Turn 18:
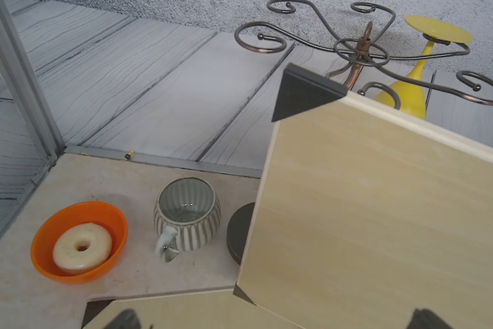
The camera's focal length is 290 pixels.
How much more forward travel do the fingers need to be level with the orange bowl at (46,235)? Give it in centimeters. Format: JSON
{"value_cm": 23.0}
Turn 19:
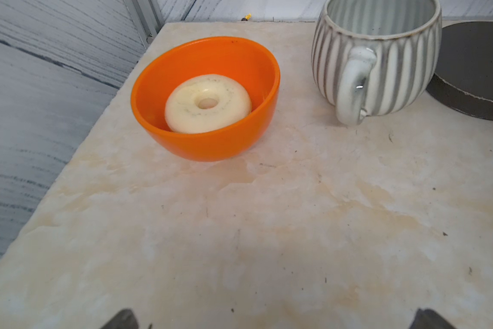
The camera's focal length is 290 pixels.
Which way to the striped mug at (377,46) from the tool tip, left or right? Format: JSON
{"value": "right"}
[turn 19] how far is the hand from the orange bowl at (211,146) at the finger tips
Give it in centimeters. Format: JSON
{"value_cm": 12.3}
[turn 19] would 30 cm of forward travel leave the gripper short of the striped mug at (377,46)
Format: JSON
{"value": false}
